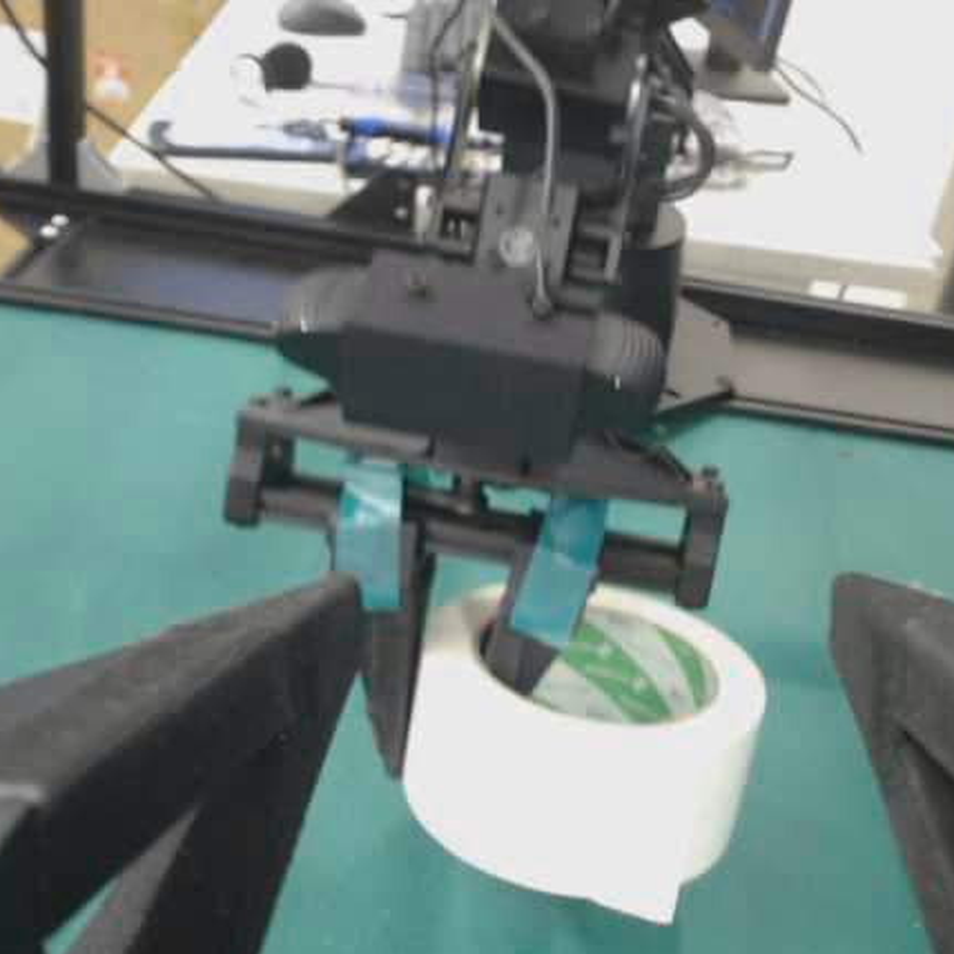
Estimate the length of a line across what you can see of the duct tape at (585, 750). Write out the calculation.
Real span ≈ 9.1 cm
Edge pixels: (415, 695), (745, 784)
Apparent span = √((745 - 415)² + (784 - 695)²) = 342 px
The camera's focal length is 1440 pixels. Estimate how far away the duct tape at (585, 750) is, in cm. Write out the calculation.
Distance from the camera = focal length × real span / apparent span = 1440 × 9.1 / 342 = 38.3 cm
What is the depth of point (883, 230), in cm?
133.7
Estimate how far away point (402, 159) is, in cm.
124.2
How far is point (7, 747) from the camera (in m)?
0.092
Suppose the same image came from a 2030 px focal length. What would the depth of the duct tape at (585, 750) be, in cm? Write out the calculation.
Distance from the camera = focal length × real span / apparent span = 2030 × 9.1 / 342 = 54.0 cm
